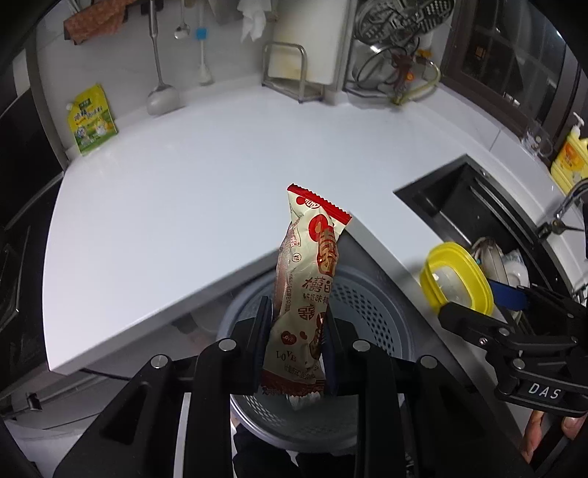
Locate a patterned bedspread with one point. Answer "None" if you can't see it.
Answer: None
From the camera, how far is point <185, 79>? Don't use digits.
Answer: Forty-seven centimetres
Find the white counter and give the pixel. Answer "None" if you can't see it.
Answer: <184, 206>
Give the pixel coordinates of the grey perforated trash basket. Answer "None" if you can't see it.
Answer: <371, 305>
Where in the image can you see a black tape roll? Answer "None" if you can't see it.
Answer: None
